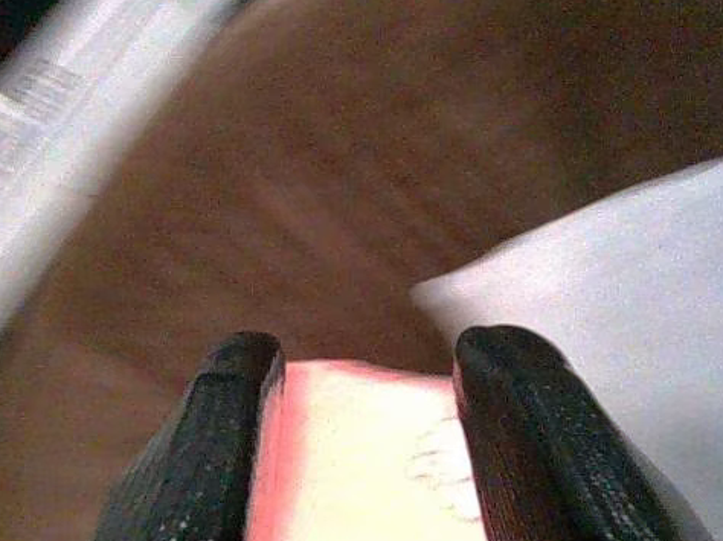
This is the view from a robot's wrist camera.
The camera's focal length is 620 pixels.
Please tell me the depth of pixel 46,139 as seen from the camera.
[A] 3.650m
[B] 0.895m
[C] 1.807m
[B] 0.895m
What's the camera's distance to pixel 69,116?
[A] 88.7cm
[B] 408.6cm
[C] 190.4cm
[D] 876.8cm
[A] 88.7cm
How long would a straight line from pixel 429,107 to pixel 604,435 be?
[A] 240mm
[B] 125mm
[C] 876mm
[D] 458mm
[D] 458mm
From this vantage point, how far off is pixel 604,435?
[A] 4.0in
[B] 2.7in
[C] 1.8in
[B] 2.7in
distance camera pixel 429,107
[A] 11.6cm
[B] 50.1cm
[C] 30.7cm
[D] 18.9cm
[B] 50.1cm
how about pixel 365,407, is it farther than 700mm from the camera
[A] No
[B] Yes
[A] No
